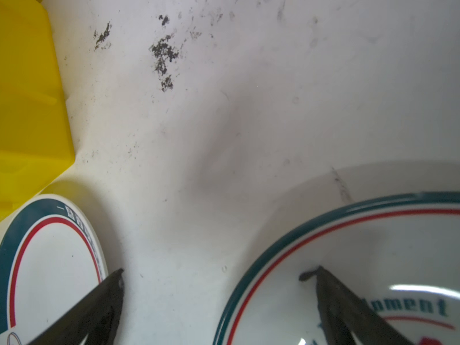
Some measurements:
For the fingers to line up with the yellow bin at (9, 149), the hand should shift sixteen centimetres left.
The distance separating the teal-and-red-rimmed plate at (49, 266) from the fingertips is twenty centimetres.
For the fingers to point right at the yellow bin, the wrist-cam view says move up.
